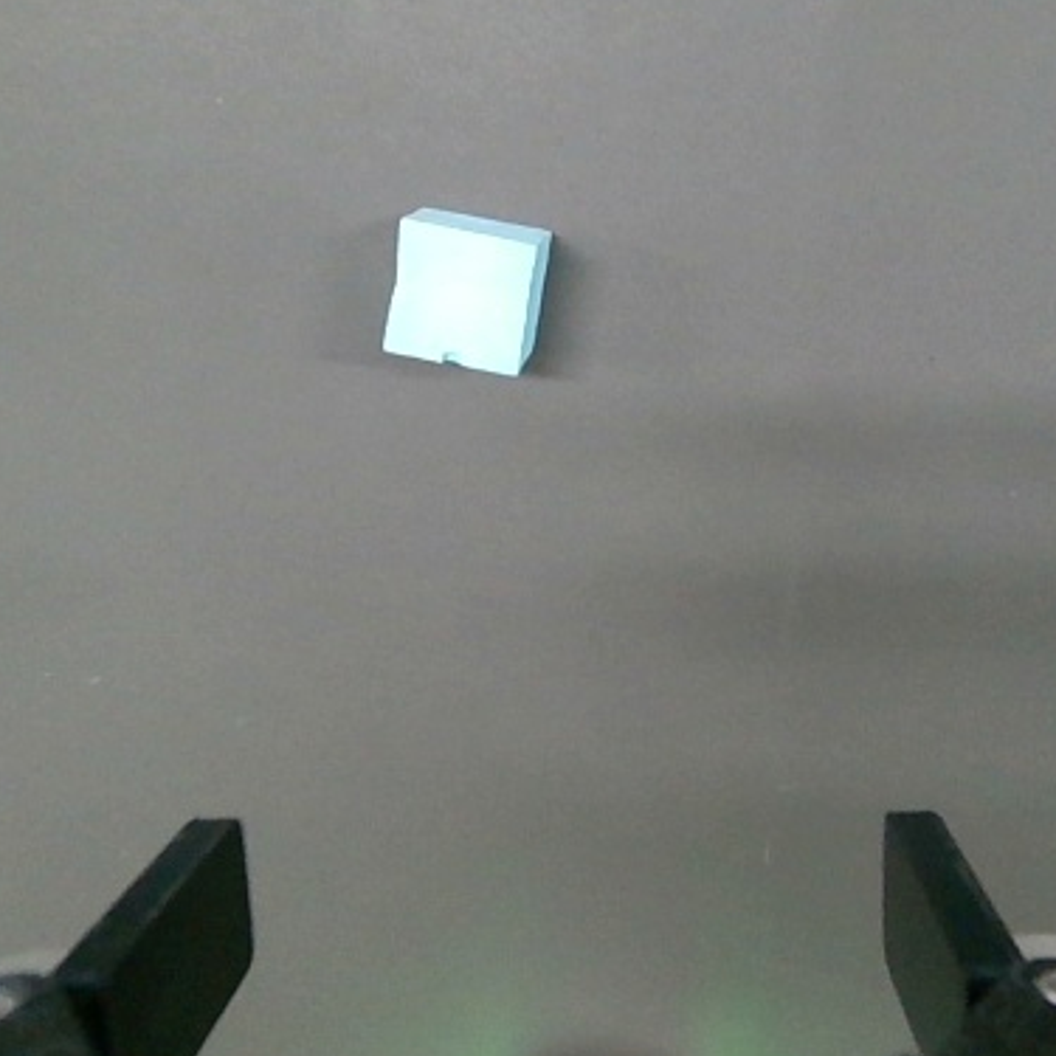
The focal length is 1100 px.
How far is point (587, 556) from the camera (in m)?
0.572
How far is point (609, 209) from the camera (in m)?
0.522
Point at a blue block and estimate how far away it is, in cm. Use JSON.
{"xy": [466, 308], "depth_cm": 47.3}
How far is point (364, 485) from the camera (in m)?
0.562
